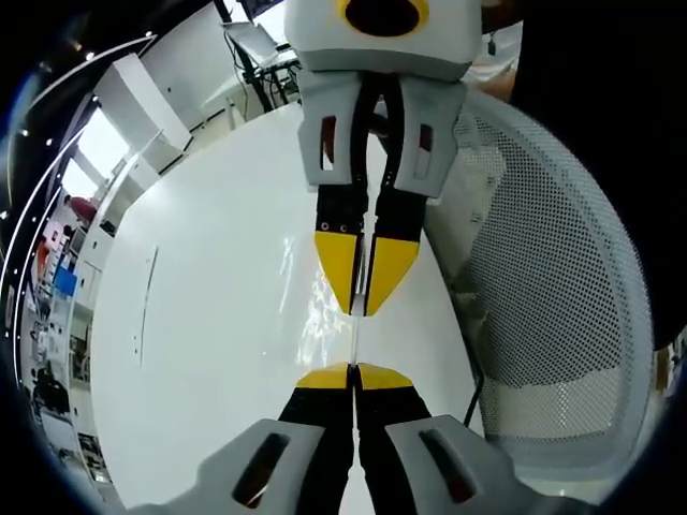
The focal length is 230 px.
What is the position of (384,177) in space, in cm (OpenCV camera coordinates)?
(1.7, -3.9, 10.6)

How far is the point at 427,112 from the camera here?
0.082 meters

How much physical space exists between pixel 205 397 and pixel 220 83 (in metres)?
4.649

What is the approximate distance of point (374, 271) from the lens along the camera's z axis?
0.116 m

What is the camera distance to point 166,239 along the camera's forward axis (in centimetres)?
43.3

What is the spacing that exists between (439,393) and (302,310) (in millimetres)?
185

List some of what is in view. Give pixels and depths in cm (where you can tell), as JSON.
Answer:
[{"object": "table", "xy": [216, 300], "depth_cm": 30.7}, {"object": "clear bag", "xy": [355, 335]}]

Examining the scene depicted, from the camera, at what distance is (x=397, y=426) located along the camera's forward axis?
5.6 cm

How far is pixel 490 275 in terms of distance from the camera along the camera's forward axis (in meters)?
0.219

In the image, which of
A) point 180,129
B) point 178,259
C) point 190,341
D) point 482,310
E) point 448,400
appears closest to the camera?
point 448,400

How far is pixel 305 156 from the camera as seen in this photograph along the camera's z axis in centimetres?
10.4

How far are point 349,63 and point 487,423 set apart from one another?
0.320m

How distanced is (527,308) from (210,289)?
43.1cm

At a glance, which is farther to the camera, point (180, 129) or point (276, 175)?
point (180, 129)

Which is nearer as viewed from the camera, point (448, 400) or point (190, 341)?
point (448, 400)

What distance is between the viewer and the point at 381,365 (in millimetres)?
218

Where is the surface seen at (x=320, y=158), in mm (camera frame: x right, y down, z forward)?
(-14, -48, 102)

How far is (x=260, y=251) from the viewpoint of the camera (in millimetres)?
329
